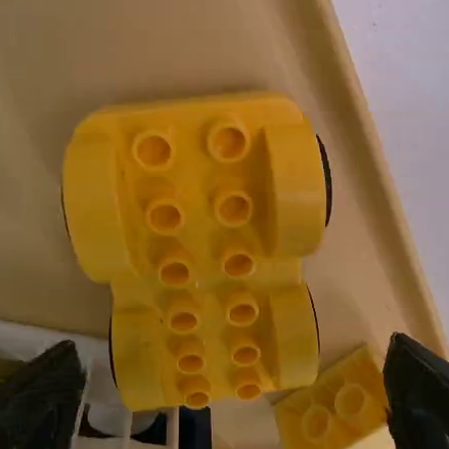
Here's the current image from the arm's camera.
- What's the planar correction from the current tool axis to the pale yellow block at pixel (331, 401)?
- Adjust 3.7cm to the right and 5.4cm down.
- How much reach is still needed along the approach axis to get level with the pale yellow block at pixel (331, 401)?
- Close to 3.1cm.
